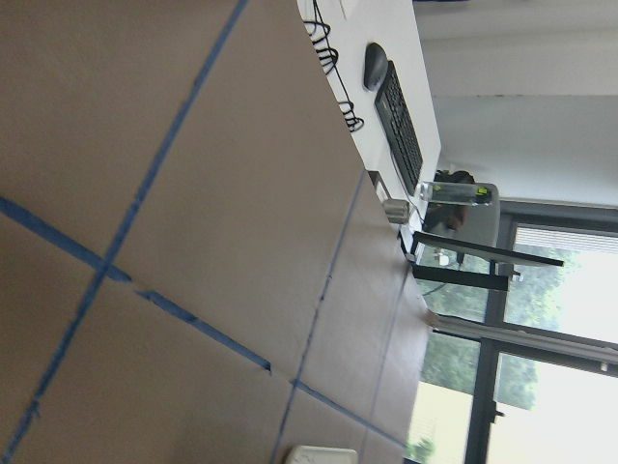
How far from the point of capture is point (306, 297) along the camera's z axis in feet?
2.260

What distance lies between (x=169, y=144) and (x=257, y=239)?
0.184 metres

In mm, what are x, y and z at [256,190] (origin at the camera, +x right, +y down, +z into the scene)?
(-65, -53, 546)

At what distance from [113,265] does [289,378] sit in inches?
14.76

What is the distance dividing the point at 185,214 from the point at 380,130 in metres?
0.671

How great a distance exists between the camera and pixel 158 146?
397 millimetres

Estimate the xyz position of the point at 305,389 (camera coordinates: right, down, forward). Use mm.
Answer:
(-6, 242, 704)

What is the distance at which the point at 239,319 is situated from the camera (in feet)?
1.781

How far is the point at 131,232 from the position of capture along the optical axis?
1.235 ft

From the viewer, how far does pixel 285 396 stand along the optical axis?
0.656m

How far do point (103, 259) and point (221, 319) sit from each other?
185 millimetres

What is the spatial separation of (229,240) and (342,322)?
360 mm

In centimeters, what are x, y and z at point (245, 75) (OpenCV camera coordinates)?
(-7.1, -17.8, 50.4)

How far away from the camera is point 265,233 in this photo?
0.572 metres

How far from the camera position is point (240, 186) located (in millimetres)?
517

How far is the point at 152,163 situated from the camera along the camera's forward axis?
0.392 meters

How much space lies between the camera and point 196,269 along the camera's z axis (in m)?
0.461
